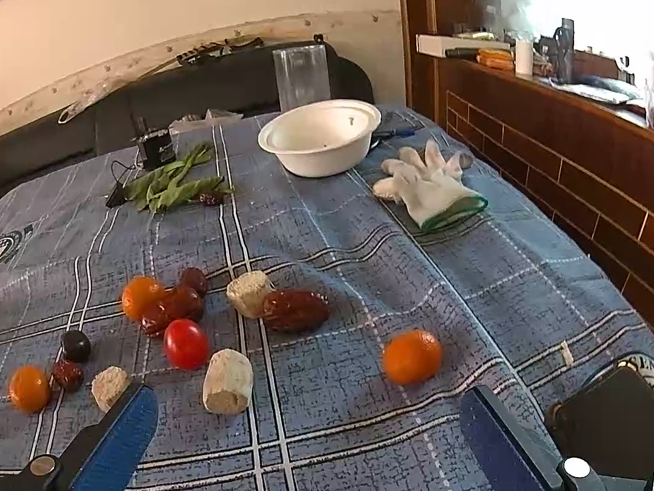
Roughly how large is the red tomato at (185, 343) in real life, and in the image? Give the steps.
Real size ~ 3.2 cm
Edge pixels: (181, 319), (191, 370)
Apparent size = sqrt((191 - 181)**2 + (370 - 319)**2) = 52 px
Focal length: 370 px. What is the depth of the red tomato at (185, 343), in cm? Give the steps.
Depth = focal length * real size / apparent size = 370 * 3.2 / 52 = 22.8 cm
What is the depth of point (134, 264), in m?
0.31
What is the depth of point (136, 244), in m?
0.34
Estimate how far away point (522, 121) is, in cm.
59.1
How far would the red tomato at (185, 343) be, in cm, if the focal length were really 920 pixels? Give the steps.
Depth = focal length * real size / apparent size = 920 * 3.2 / 52 = 56.6 cm
